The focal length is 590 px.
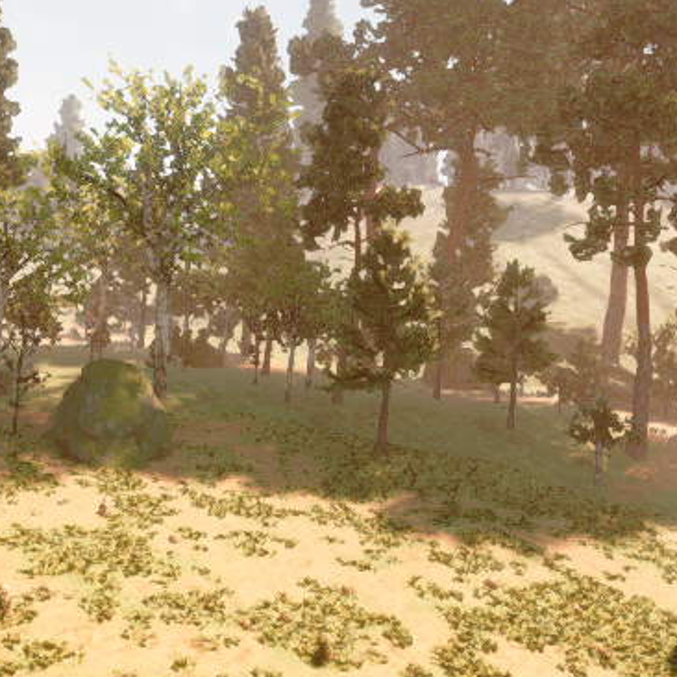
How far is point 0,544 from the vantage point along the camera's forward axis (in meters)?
20.0

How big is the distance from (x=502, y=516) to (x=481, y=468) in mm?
5353

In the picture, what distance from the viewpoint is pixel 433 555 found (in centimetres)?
2585

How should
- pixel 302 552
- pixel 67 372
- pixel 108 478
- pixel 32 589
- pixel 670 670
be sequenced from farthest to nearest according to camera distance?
pixel 67 372 > pixel 108 478 > pixel 302 552 > pixel 670 670 > pixel 32 589

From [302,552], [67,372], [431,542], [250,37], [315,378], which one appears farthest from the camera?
[250,37]

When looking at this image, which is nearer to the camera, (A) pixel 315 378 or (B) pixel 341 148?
(B) pixel 341 148

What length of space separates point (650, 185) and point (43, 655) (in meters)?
40.0

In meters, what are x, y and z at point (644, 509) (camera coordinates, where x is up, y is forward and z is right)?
(-8.84, 35.44, 16.12)

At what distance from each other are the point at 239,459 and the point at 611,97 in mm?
31386

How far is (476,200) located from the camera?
62059mm

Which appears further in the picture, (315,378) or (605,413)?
(315,378)

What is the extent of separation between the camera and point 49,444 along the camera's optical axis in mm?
32348

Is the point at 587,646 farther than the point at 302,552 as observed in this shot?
No

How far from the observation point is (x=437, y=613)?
21379mm

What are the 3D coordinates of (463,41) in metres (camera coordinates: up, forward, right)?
(26.47, 51.19, 10.94)

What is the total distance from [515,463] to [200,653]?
85.9ft

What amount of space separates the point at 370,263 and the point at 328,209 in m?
4.54

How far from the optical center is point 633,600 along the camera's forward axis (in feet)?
79.8

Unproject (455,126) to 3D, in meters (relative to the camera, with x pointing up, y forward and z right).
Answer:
(20.35, 55.83, 10.97)

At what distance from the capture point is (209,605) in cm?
1949

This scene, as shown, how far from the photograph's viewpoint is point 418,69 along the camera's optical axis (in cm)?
5712

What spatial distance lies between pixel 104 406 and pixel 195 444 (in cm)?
580

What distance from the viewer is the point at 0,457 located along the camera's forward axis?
95.4 feet
